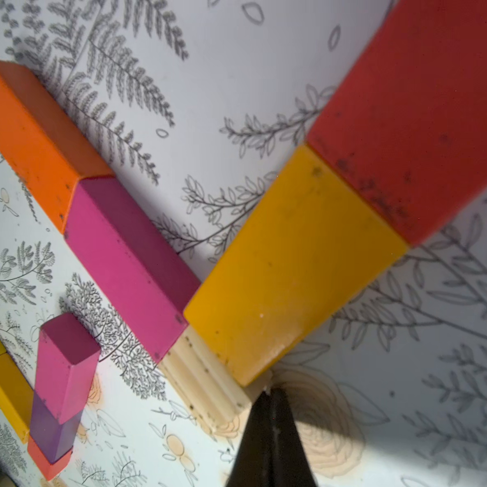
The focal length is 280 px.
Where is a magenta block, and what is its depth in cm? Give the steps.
Position in the image: (149, 283)
Opposite edges: (76, 187), (183, 329)
Size in the image = √((183 - 76)² + (329 - 187)²) = 178 px
Real size ≈ 5.9 cm
Depth = focal length · real size / size in the image = 280 · 5.9 / 178 = 9.3 cm
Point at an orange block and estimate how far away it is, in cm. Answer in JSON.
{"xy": [39, 141], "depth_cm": 9.8}
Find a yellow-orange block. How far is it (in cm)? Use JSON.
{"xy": [313, 245], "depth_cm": 6.2}
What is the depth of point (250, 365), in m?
0.08
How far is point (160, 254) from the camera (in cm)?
9.5
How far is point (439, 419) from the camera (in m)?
0.07
